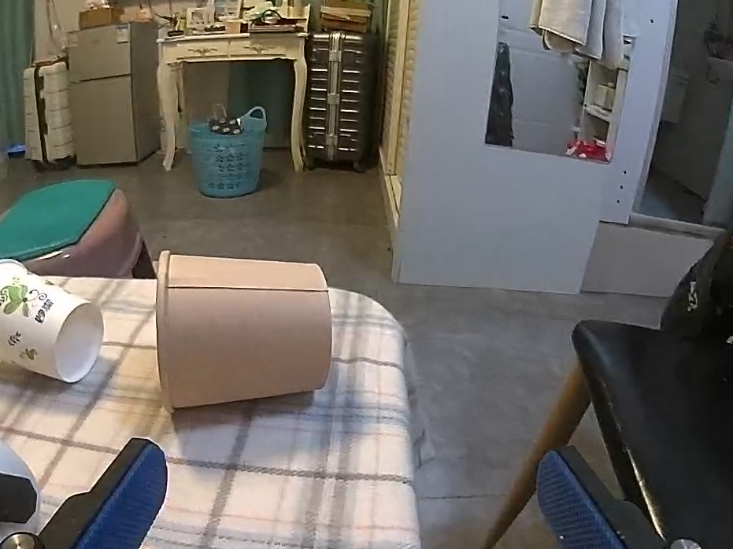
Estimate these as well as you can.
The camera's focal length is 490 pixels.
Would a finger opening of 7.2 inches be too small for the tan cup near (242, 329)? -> No
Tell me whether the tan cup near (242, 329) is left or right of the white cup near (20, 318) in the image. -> Right
